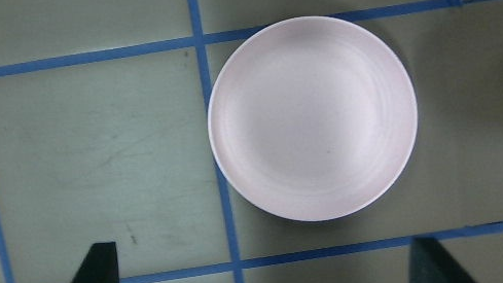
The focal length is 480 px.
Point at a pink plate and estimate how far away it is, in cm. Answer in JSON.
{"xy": [313, 109], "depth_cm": 48.0}
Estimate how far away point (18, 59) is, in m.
0.48
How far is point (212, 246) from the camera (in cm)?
50.4
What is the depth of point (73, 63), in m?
0.48
